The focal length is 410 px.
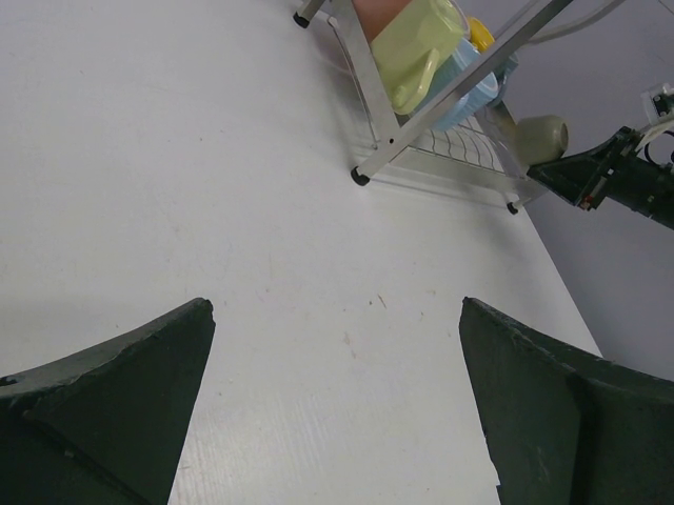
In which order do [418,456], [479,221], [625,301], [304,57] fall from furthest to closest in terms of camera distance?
[625,301] > [479,221] > [304,57] > [418,456]

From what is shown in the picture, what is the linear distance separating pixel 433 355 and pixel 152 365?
0.350m

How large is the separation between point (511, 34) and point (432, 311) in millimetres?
271

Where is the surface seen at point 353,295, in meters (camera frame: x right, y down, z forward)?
(0.015, 0.035, 0.381)

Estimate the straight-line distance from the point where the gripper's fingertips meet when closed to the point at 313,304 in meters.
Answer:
0.199

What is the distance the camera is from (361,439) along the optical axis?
314 mm

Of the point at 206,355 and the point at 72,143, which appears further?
the point at 72,143

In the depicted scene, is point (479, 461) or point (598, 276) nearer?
point (479, 461)

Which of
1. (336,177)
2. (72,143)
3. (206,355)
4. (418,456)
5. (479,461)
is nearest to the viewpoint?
(206,355)

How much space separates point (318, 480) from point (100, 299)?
183mm

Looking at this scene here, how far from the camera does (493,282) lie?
0.563 m

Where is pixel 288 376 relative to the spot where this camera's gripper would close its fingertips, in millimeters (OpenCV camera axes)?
(-36, 69, 150)

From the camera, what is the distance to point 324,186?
1.406ft

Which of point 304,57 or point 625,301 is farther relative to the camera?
point 625,301

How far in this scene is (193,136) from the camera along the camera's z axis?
348mm

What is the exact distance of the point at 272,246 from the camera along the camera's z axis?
347 mm

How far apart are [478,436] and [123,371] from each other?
0.391m

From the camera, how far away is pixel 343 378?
0.331 meters

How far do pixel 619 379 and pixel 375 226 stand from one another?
38.1 centimetres

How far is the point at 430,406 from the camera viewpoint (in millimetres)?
377

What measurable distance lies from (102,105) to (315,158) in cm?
20.3

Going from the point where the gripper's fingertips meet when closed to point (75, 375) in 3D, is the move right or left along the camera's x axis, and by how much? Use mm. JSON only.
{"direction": "left", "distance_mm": 51}

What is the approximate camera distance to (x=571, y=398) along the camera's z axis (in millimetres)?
77

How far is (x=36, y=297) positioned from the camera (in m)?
0.224

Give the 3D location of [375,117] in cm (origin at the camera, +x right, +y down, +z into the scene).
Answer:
(4.3, -15.9, 46.9)

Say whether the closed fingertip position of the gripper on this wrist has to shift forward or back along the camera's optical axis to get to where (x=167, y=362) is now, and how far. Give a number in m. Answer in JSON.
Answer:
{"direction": "back", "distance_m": 0.040}

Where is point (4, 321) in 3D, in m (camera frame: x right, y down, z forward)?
(-0.172, 0.033, 0.211)
